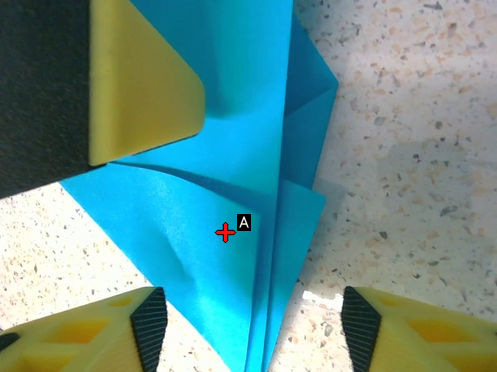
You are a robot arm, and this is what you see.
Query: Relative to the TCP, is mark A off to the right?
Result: no
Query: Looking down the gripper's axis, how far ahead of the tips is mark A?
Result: ~4 centimetres
